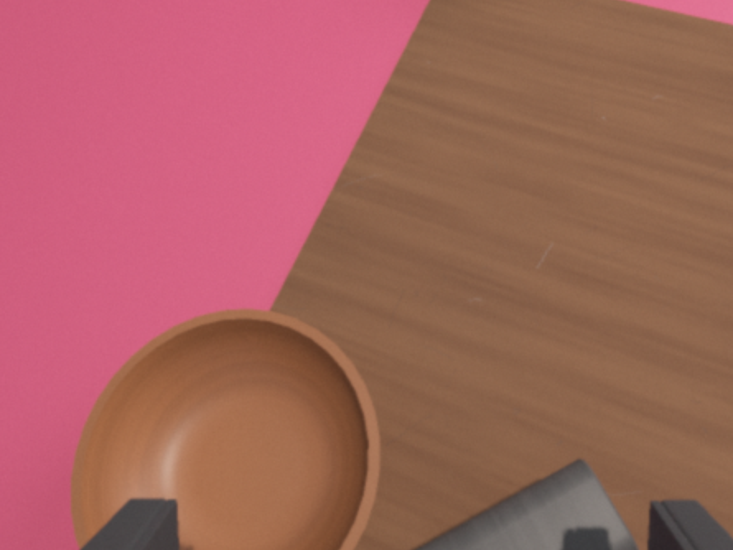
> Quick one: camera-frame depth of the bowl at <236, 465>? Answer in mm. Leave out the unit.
210
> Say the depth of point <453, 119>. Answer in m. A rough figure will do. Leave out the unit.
0.25
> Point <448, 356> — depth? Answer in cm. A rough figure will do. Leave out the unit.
21
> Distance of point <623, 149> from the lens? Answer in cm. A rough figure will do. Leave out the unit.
23
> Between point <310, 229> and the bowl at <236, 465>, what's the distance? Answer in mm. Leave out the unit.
80
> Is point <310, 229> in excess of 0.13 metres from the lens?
yes
